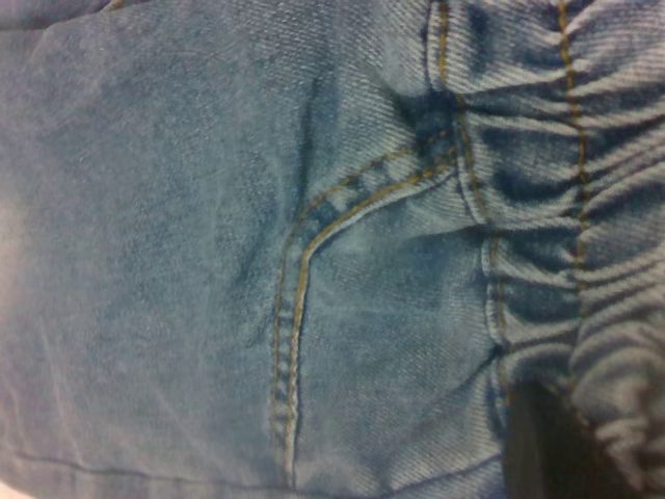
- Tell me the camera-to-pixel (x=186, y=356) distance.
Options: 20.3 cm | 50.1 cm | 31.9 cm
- 20.3 cm
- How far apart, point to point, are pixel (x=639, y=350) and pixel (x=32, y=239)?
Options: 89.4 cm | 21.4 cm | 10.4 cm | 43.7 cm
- 21.4 cm
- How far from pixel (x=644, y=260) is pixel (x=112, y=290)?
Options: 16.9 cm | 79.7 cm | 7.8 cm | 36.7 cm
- 16.9 cm
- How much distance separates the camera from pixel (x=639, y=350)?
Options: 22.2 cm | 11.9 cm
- 11.9 cm
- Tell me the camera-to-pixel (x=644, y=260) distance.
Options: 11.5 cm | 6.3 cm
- 11.5 cm
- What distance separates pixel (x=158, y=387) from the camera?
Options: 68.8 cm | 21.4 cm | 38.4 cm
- 21.4 cm
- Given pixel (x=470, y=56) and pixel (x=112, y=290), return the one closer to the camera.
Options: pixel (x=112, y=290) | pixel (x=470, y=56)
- pixel (x=470, y=56)
